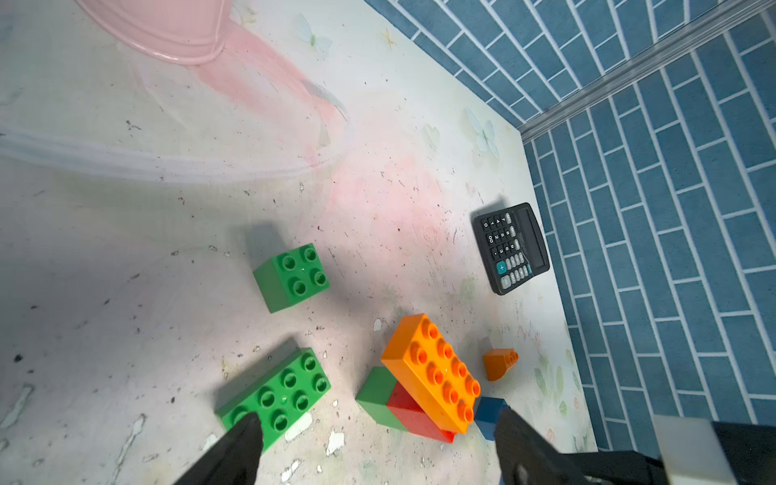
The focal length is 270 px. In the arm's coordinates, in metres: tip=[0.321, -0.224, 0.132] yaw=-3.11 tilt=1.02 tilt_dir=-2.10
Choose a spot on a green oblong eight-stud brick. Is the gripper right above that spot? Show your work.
Green oblong eight-stud brick: at (274, 392)
Where the gripper would land: (272, 392)
Error right in the image ≈ 0.002 m
Error up in the image ≈ 0.000 m
Image right, in the arm's axes = (cos(yaw), sin(yaw)) = (cos(-3.11), sin(-3.11)) = (-1.000, -0.032)
Image up, in the arm's axes = (-sin(yaw), cos(yaw)) = (0.032, -1.000)
Move = error right * image right + error up * image up = 0.002 * (-1.000, -0.032) + 0.000 * (0.032, -1.000) = (-0.002, 0.000) m
Goal = tip + move = (0.321, -0.224) + (-0.002, 0.000) = (0.319, -0.224) m
Length of the move = sqrt((-0.002)^2 + 0.000^2) = 0.002 m
Lined up (within 0.02 m)? 0.002 < 0.02, so yes
